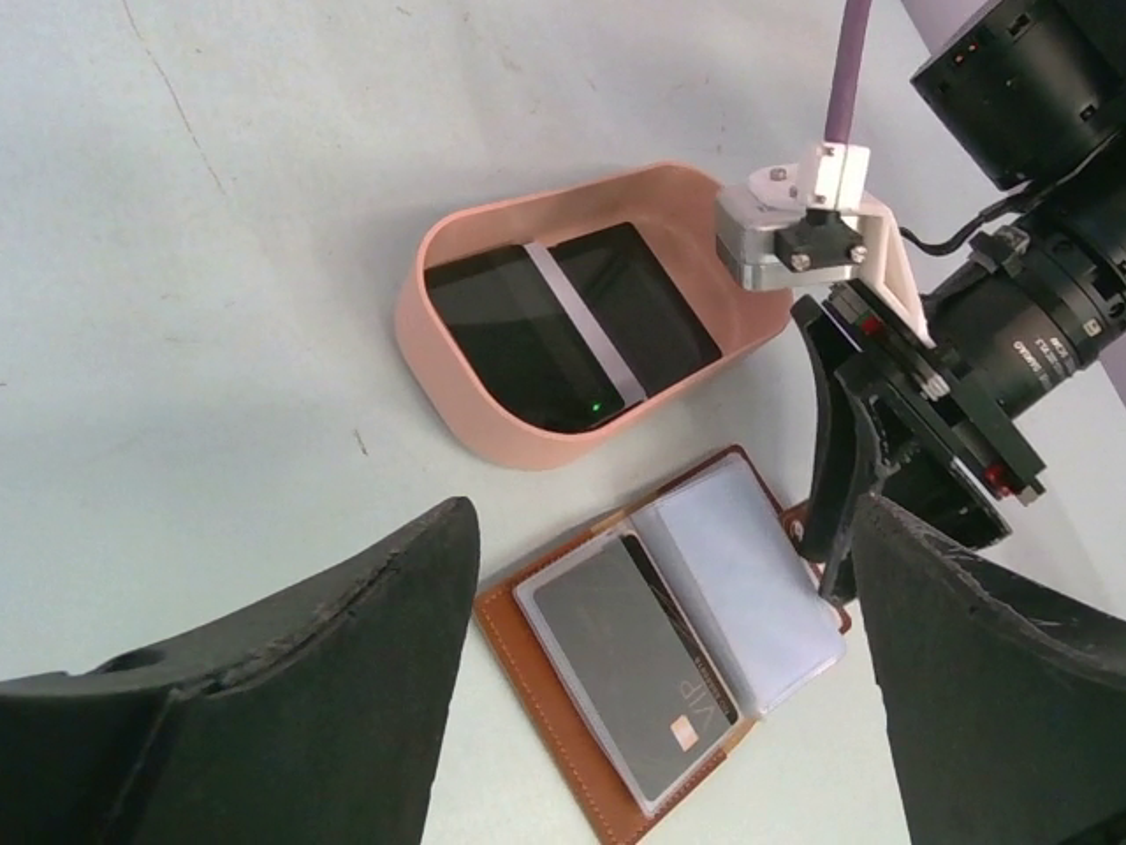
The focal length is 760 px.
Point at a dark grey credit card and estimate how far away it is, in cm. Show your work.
Location: (627, 661)
Edges: (578, 563), (694, 766)
Apparent size = √((694 - 578)² + (766 - 563)²) = 234 px
Actual size ≈ 8.7 cm
Distance = focal length · actual size / apparent size = 760 · 8.7 / 234 = 28.3 cm
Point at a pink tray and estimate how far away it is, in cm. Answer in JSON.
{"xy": [453, 377], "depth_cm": 26.8}
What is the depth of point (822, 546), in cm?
33.6
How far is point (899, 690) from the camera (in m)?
0.120
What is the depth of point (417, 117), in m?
0.350
